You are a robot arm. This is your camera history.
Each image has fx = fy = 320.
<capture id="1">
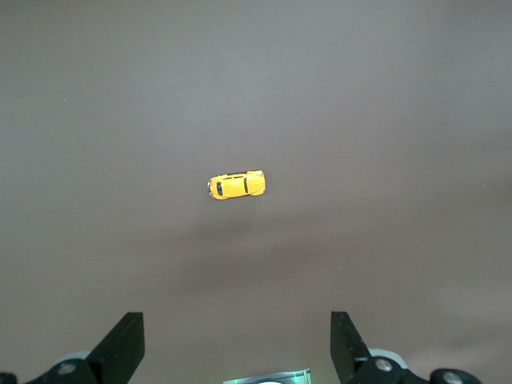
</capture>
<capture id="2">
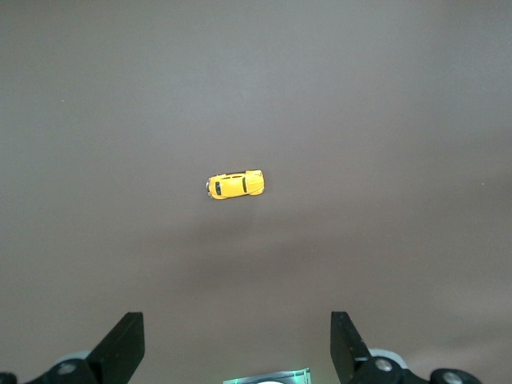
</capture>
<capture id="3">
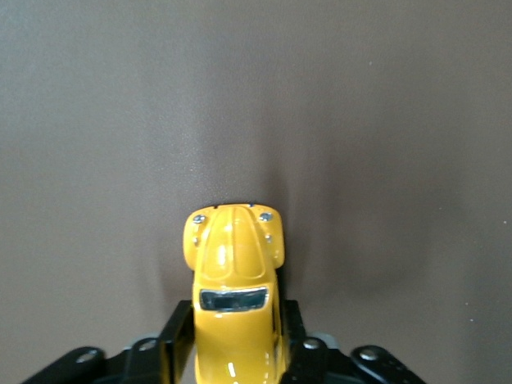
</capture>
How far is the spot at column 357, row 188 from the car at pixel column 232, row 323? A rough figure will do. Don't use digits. nine centimetres
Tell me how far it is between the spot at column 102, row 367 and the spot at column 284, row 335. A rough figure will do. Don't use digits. seven centimetres
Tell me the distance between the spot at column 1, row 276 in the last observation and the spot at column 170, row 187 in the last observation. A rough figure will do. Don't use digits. ten centimetres
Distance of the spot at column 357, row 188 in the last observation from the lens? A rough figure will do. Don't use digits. sixteen centimetres
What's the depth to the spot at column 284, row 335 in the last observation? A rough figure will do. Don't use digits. fourteen centimetres
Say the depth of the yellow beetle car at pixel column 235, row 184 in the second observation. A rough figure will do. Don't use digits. sixty centimetres
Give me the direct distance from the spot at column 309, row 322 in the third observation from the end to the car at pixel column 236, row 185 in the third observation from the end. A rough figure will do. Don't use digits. thirty-four centimetres
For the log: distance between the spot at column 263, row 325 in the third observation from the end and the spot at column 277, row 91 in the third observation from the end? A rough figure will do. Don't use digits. forty-eight centimetres
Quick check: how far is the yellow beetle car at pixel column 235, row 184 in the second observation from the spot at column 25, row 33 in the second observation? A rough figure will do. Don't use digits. forty-six centimetres
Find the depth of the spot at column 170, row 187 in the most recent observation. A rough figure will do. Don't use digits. sixteen centimetres
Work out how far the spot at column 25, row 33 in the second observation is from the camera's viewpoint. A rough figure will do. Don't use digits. fifty-seven centimetres
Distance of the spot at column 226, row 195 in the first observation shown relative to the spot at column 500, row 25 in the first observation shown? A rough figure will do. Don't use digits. sixty-two centimetres
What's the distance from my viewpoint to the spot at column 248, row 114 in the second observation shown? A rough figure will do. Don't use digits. sixty-one centimetres
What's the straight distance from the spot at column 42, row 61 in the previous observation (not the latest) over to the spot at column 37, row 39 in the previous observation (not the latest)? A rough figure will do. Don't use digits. four centimetres
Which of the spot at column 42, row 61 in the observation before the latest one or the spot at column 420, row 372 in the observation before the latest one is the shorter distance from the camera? the spot at column 42, row 61 in the observation before the latest one
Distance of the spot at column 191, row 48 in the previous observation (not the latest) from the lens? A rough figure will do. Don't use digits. fifty-eight centimetres
